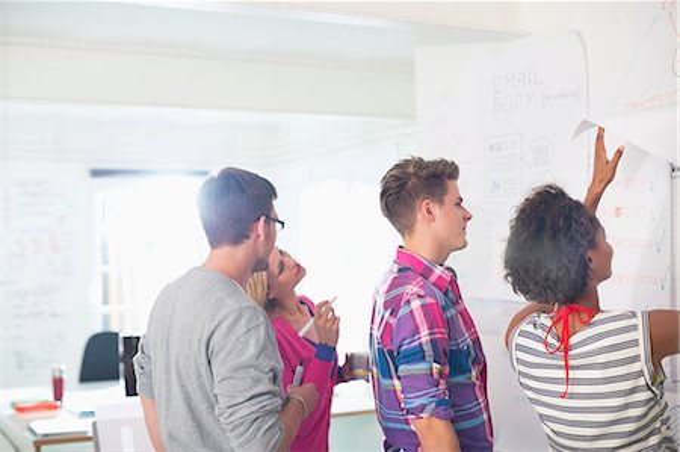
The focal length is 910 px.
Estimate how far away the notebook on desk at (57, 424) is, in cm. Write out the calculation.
Opposite edges: (28, 425), (92, 423)
Actual size ~ 25.7 cm
Size in the image = sqrt((92 - 28)**2 + (425 - 423)**2) = 64 px
Depth = focal length * actual size / size in the image = 910 * 25.7 / 64 = 365.4 cm
